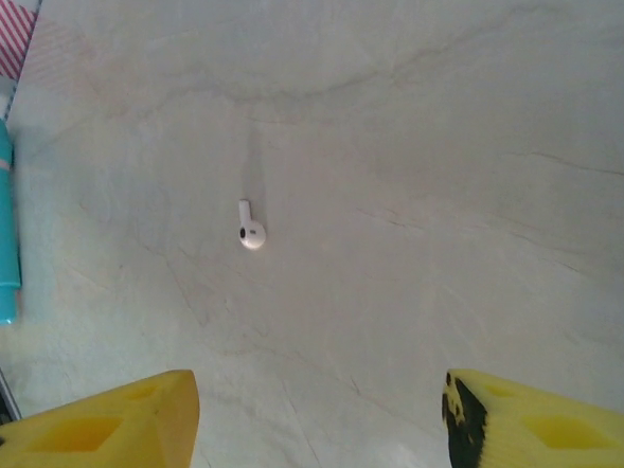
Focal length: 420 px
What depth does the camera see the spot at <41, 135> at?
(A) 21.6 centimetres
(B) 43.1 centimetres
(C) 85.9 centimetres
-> (B) 43.1 centimetres
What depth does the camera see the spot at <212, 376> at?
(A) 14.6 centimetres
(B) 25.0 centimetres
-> (B) 25.0 centimetres
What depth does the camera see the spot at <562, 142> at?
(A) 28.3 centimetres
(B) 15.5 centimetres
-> (B) 15.5 centimetres
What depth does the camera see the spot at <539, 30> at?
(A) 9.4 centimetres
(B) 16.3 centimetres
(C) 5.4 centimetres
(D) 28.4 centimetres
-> (B) 16.3 centimetres
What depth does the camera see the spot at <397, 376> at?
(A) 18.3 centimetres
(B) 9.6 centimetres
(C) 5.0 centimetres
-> (A) 18.3 centimetres
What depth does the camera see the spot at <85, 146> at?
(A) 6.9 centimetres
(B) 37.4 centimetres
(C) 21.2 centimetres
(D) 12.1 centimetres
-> (B) 37.4 centimetres
